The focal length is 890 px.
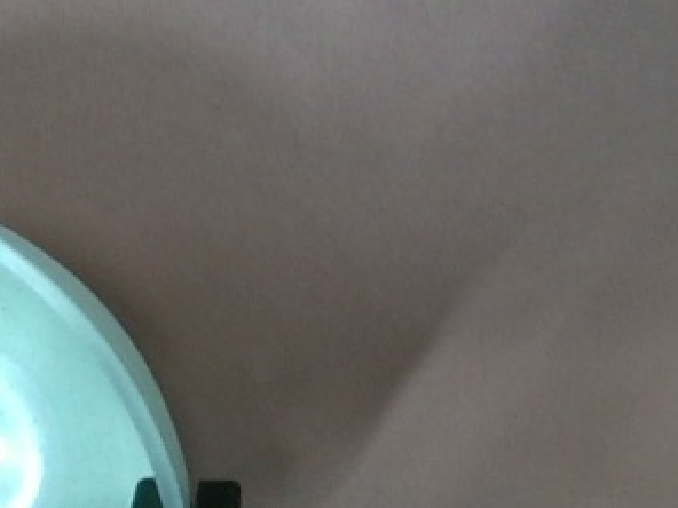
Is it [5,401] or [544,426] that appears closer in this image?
[5,401]

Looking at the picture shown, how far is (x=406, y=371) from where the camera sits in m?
0.205

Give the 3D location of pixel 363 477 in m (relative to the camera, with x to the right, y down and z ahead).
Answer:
(0.005, 0.052, 0.212)

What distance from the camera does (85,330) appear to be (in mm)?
142

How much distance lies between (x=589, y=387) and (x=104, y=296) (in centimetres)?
11.1

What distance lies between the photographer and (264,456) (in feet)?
0.693

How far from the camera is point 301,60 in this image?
19.0cm

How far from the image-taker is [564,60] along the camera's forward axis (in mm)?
187

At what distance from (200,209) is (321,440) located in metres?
0.061

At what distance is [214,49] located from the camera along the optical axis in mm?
190

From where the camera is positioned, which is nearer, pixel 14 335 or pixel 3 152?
pixel 14 335

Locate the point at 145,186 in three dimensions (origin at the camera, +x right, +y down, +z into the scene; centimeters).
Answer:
(-4.4, -1.5, 19.8)

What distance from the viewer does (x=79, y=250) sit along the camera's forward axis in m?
0.202

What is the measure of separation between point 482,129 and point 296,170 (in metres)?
0.041

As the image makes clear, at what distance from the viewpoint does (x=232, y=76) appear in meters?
0.191

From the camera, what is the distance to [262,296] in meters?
0.203

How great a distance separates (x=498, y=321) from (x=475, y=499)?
4.3cm

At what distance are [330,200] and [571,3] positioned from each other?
64 mm

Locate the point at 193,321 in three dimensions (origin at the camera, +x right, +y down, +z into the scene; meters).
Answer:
(-0.034, 0.016, 0.205)

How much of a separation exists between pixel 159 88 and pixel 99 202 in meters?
0.030
